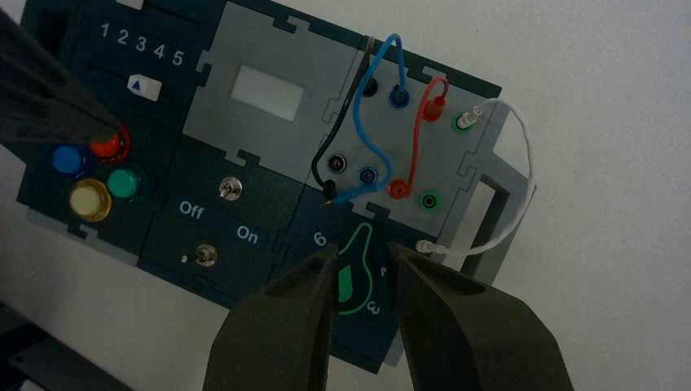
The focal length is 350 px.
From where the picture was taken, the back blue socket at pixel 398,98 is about 0.228 m away.
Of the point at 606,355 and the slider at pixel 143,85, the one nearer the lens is the slider at pixel 143,85.
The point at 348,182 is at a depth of 0.240 m.
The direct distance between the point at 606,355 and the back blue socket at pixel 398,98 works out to 0.305 m.
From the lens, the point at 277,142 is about 0.244 m away.
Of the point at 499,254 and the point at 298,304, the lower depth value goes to the point at 298,304.
